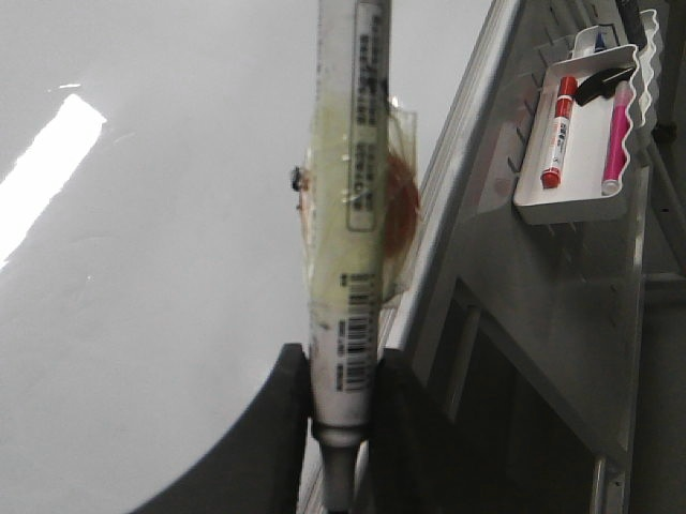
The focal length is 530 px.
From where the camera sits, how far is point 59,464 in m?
0.199

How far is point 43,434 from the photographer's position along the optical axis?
0.663 feet

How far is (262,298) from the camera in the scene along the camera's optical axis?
24.5 centimetres

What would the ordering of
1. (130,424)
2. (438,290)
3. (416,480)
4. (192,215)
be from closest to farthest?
1. (416,480)
2. (130,424)
3. (192,215)
4. (438,290)

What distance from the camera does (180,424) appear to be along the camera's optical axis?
21.3 cm

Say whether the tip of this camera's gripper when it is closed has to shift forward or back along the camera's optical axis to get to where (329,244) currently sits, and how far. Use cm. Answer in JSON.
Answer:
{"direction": "back", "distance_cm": 2.0}

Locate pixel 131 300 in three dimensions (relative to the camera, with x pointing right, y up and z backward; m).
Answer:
(-0.093, -0.028, -0.232)

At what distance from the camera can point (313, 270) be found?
0.099 meters

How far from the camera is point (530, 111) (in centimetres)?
48.9

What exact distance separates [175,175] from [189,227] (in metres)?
0.031

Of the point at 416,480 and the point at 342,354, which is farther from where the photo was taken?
the point at 342,354

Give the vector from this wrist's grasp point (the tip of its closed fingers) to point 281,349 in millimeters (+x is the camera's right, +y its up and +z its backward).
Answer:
(-28, -18, -121)

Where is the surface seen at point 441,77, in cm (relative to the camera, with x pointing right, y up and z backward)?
(6.2, 10.1, -33.8)

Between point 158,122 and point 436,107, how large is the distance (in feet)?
0.532

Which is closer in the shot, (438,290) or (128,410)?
(128,410)

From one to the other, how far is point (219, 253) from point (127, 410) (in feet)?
0.254

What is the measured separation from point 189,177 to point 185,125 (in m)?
0.032

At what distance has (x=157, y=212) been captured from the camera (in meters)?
0.254

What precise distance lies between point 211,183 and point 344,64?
7.34 inches

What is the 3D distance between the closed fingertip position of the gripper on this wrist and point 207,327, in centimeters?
13.2

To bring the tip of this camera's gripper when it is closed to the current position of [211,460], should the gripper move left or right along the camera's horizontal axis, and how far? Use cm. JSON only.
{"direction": "left", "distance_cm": 1.7}

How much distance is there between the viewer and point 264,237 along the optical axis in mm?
259

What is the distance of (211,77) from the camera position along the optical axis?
299 mm

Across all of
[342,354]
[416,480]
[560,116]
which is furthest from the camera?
[560,116]

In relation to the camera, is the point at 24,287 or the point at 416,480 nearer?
the point at 416,480

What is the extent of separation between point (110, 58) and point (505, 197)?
30.2cm

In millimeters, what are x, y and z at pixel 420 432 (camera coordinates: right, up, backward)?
(12, -30, -80)
